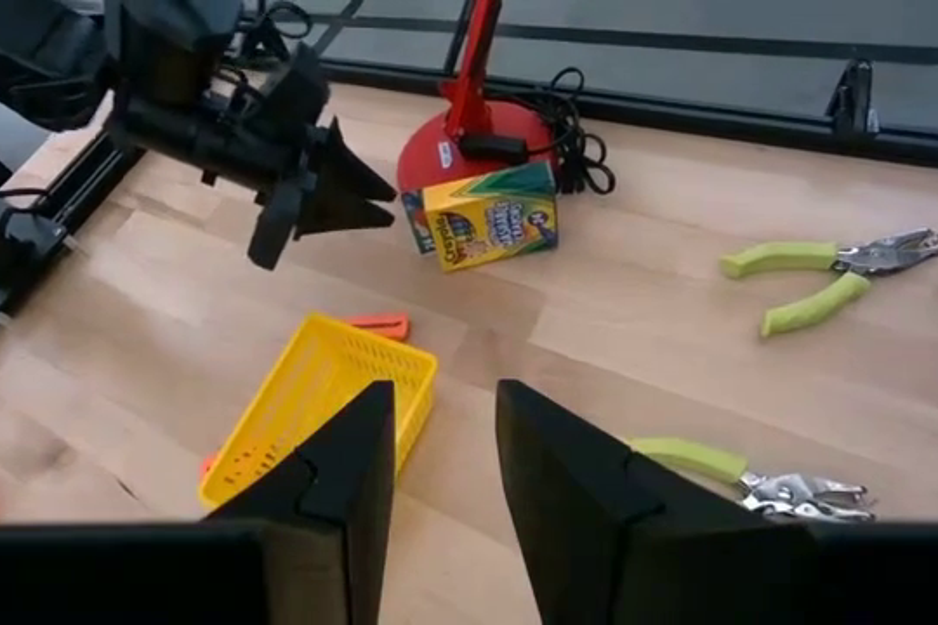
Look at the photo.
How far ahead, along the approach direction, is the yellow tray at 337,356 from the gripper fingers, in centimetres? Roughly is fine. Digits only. 31
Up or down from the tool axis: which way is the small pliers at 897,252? down
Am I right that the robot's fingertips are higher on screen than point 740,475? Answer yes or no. yes
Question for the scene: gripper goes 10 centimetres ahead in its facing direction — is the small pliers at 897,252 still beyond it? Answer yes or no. yes
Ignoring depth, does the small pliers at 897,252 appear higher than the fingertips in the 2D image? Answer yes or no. yes
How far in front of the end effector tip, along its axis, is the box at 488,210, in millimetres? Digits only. 337
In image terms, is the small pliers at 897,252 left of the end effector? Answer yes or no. no
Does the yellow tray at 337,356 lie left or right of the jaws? left
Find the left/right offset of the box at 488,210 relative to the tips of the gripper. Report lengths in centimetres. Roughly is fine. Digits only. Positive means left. -6
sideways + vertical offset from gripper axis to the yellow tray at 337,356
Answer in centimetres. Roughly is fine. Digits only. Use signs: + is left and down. 6, 14
